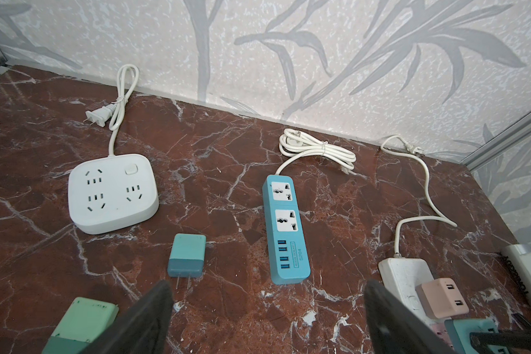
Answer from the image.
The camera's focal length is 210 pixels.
1. Which side of the blue power strip @ (285, 229) would I tap, left or right as seen in the image, to move it closer to the rounded square white socket block @ (112, 194)?
(1) left (2) right
(2)
2. Would moving the gripper leftward in the image take it from the rounded square white socket block @ (112, 194) toward the blue power strip @ (285, 229)?
(1) no (2) yes
(1)
